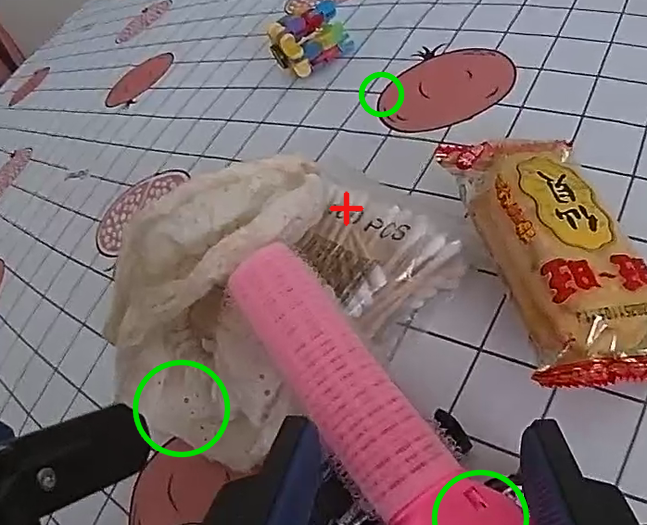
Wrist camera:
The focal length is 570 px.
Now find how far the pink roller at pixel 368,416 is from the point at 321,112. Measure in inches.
8.4

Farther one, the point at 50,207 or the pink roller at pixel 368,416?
point at 50,207

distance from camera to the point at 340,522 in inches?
5.7

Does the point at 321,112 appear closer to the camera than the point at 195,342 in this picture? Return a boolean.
False

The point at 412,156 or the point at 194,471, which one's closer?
point at 194,471

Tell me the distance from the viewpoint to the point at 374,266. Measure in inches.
7.5

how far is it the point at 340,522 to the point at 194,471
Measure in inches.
3.2

